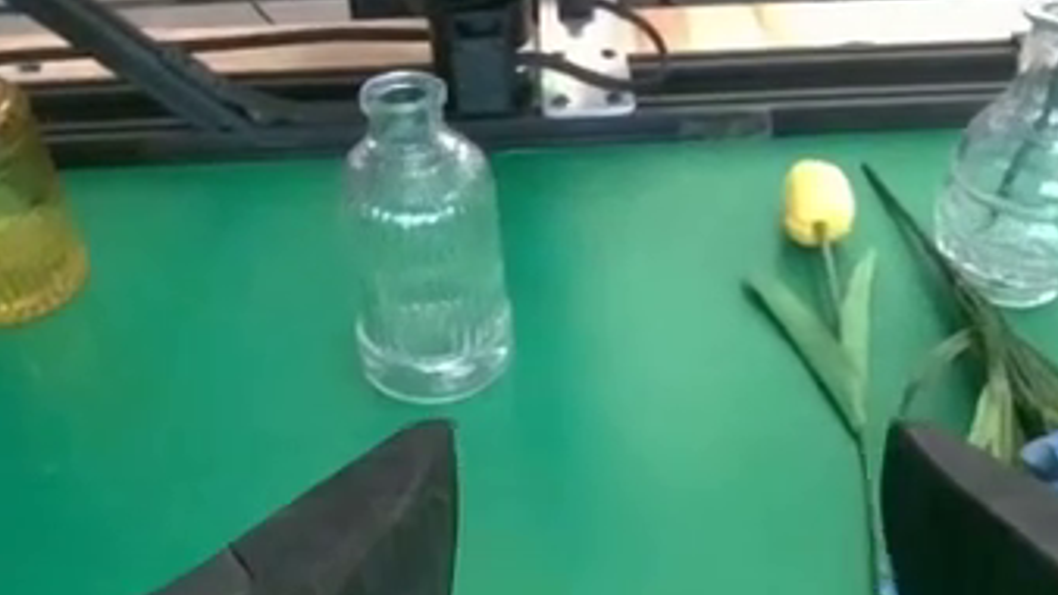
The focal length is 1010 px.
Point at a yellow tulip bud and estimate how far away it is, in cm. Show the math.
Position in the image: (821, 186)
Edge pixels: (818, 161), (818, 245)
Size in the image = 245 - 161 = 84 px
Real size ≈ 4.2 cm
Depth = focal length · real size / size in the image = 1010 · 4.2 / 84 = 50.5 cm
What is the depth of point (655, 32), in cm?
63.6
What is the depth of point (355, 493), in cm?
8.4
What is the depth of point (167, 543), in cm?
36.8
